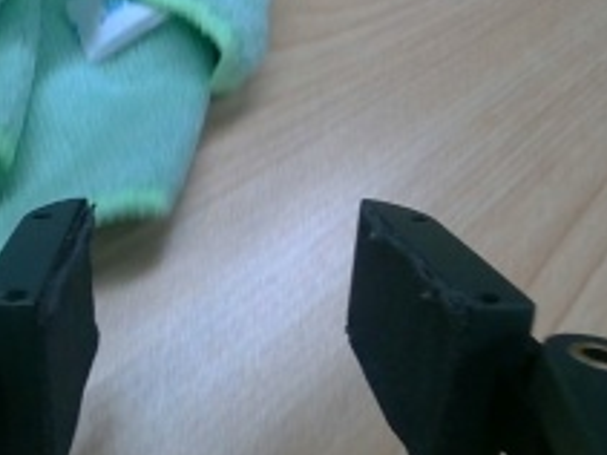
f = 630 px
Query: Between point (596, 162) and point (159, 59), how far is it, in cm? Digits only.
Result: 12.6
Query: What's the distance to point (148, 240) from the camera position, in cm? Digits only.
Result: 15.0
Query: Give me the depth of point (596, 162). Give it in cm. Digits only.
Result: 19.6
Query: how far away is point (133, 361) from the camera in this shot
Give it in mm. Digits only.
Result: 133
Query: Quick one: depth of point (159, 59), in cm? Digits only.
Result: 16.3
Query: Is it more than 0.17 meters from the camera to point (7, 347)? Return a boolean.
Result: false
